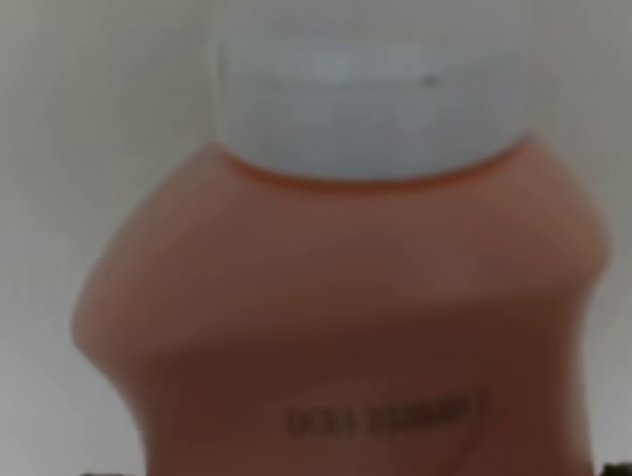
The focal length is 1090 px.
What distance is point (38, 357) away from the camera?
0.443 feet

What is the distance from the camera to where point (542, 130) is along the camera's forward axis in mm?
123

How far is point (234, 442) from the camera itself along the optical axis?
9.1 centimetres

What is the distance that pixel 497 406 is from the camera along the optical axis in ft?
0.29

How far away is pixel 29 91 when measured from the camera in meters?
0.12

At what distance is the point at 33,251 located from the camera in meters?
0.13

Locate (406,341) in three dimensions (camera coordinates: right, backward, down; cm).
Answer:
(0.7, -8.6, 0.8)

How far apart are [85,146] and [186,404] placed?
4.3cm

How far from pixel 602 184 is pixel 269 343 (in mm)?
55

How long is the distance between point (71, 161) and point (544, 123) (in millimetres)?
54

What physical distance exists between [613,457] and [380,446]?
0.211 ft

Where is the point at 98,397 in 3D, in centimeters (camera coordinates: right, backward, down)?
(-2.7, -13.8, 2.0)

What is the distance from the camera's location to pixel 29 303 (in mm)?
132

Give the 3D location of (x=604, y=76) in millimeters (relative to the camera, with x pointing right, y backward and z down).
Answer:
(32, -120, -18)

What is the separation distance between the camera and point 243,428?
3.55 inches

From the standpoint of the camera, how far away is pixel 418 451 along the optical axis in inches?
3.49
